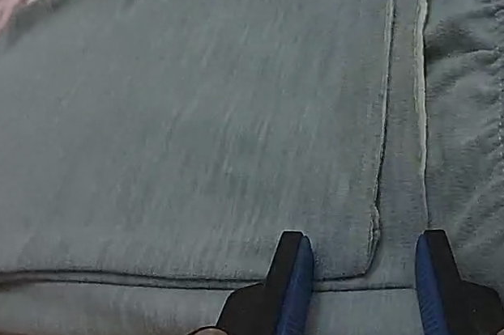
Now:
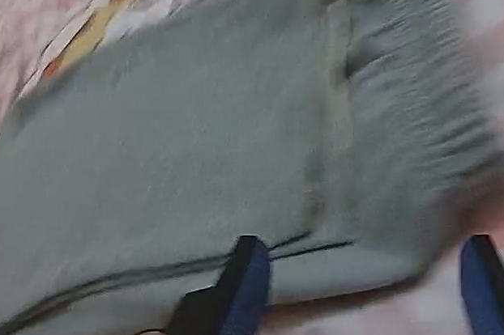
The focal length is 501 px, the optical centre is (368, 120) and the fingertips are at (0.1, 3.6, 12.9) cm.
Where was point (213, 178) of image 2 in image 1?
[235, 163]
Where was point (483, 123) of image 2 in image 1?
out of view
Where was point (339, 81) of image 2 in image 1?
[414, 62]
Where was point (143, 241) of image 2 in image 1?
[137, 229]
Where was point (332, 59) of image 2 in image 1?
[406, 30]
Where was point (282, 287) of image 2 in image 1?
[322, 330]
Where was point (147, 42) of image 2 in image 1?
out of view
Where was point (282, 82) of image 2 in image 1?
[336, 48]
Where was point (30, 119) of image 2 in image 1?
[25, 33]
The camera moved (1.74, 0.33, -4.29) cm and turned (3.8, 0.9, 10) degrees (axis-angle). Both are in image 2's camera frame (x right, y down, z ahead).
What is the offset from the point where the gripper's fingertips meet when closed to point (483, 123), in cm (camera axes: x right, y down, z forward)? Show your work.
Same point in image 1: out of view, so can't triangulate
Estimated depth ~ 13.6 cm
Right of the camera = (x - centre x) * depth / focal length = (483 - 368) * 13.6 / 501 = 3.1 cm
Down from the camera = (y - centre y) * depth / focal length = (123 - 120) * 13.6 / 501 = 0.1 cm
Offset = (right, down, depth) - fingertips = (3.1, 0.1, 13.6) - (0.1, 3.6, 12.9) = (3.0, -3.5, 0.7) cm
Between the fingers? no
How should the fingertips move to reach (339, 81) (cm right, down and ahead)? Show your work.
Same point in image 1: (414, 62)
Lens distortion: small
Without the rotation = (414, 62) rotated by (-3.8, -0.9, -10) degrees = (398, 89)
Shift in x = 398 - 339 = 59 px
Pixels from centre = 398 - 368 = 30 px
Depth = (focal length * move right - pixels from centre * move ahead) / shift = (501 * 1.74 - 30 * (-4.29)) / 59 = (871.74 - (-128.7)) / 59 = 1000.44 / 59 = 17.0 cm
Right of the camera = (x - centre x) * depth / focal length = (339 - 368) * 17.0 / 501 = -1.0 cm
Down from the camera = (y - centre y) * depth / focal length = (81 - 120) * 17.0 / 501 = -1.3 cm
Offset = (right, down, depth) - fingertips = (-1.0, -1.3, 17.0) - (0.1, 3.6, 12.9) = (-1.1, -4.9, 4.1) cm
Between the fingers? no
